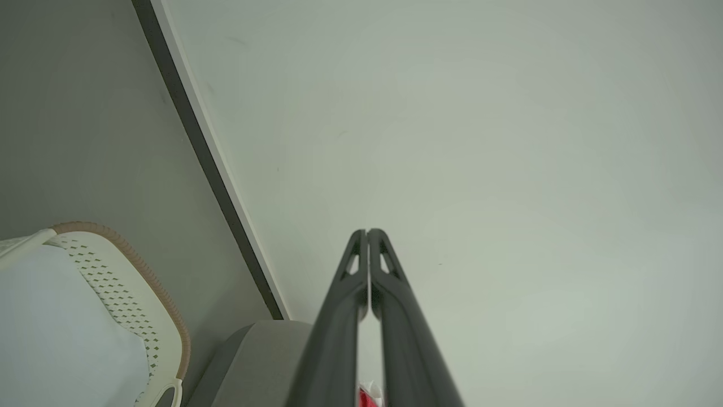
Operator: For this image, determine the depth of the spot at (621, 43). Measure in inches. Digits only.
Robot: 19.1
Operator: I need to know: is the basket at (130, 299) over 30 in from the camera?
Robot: no
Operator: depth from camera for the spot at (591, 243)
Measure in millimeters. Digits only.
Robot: 728
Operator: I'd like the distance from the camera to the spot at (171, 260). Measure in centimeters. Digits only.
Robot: 59.6
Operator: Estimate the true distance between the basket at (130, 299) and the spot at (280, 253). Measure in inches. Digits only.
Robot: 18.2
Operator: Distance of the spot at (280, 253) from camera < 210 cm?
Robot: yes
